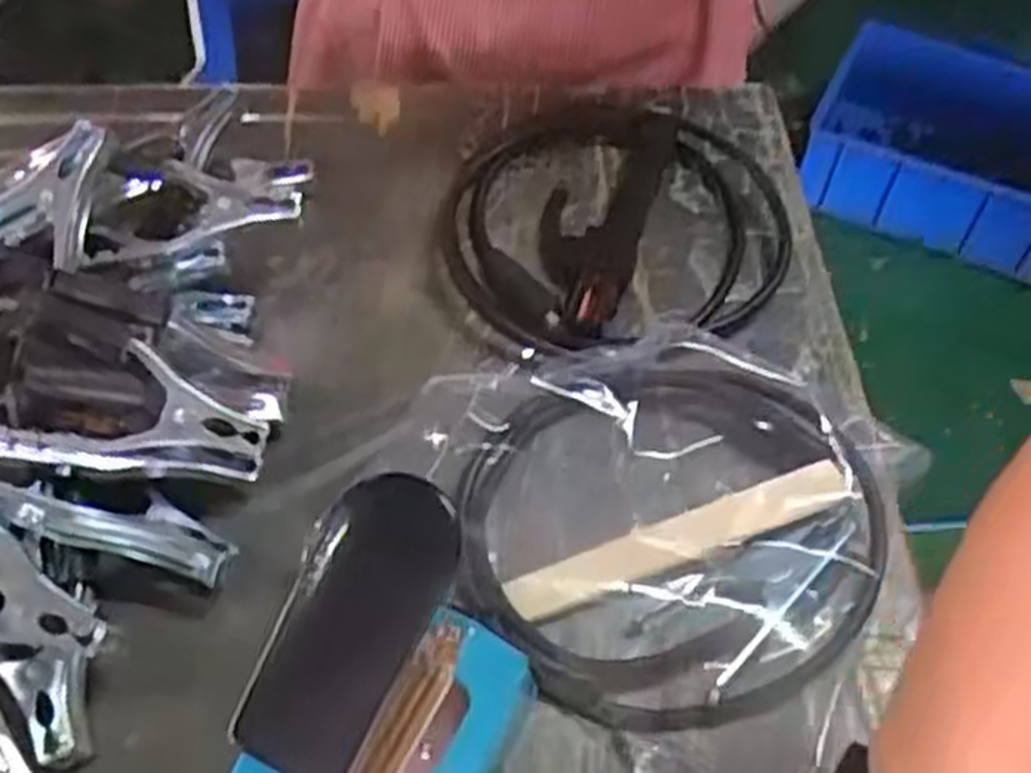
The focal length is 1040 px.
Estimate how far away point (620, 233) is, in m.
0.702
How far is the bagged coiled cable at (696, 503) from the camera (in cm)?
59.0
